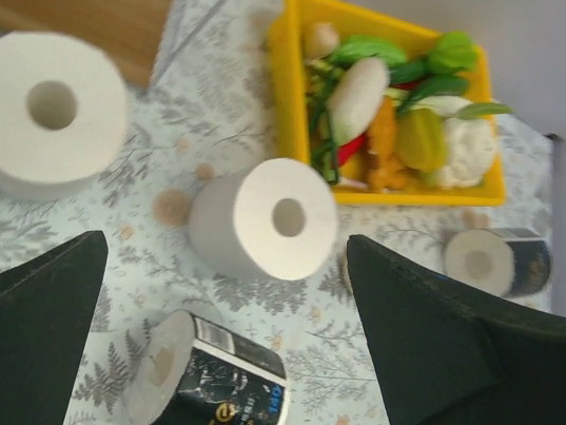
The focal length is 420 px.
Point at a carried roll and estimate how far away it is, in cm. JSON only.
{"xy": [208, 385], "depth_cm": 31.0}
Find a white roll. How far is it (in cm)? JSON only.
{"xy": [43, 99], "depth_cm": 29.3}
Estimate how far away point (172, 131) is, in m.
0.434
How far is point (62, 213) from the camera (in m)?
0.373
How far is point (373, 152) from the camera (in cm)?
51.1
